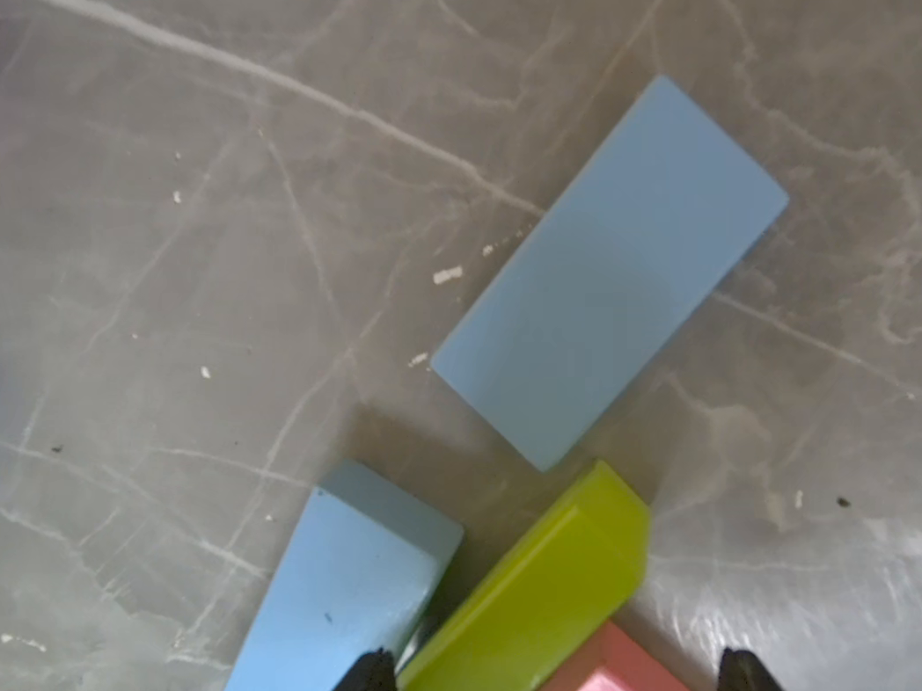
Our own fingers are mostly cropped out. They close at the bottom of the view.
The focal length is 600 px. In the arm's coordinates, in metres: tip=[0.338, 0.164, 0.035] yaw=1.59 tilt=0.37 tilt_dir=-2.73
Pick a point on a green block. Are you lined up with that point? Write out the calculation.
Green block: pixel (572, 570)
Spot straight below the gripper: (555, 656)
Offset right in the image ~ 0.002 m
Offset up in the image ~ 0.015 m
Image right, in the arm's axes = (cos(yaw), sin(yaw)) = (cos(1.59), sin(1.59)) = (-0.019, 1.000)
Image up, in the arm's axes = (-sin(yaw), cos(yaw)) = (-1.000, -0.019)
Move = offset right * image right + offset up * image up = 0.002 * (-0.019, 1.000) + 0.015 * (-1.000, -0.019) = (-0.015, 0.002) m
Target = tip + move = (0.338, 0.164) + (-0.015, 0.002) = (0.323, 0.166) m
Distance to move = sqrt((-0.015)**2 + 0.002**2) = 0.015 m
Lined up (within 0.02 m)? 0.015 < 0.02, so yes
